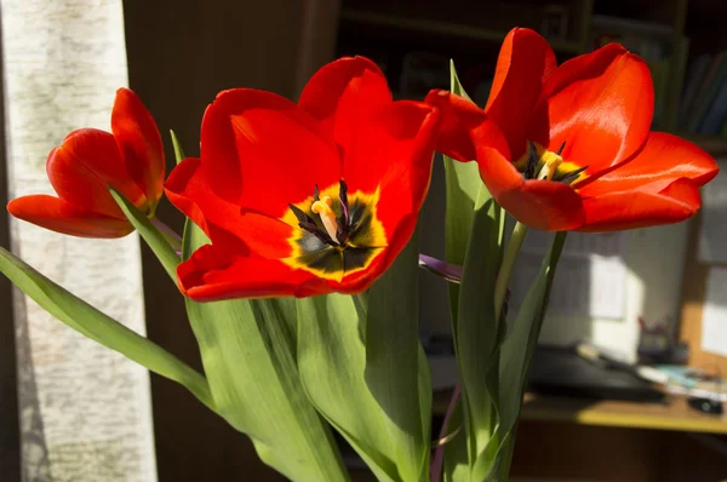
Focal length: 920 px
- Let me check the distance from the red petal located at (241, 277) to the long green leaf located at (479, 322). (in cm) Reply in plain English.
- The Euclidean distance from the red petal located at (241, 277) to the long green leaf located at (479, 322) measures 12.4 centimeters.
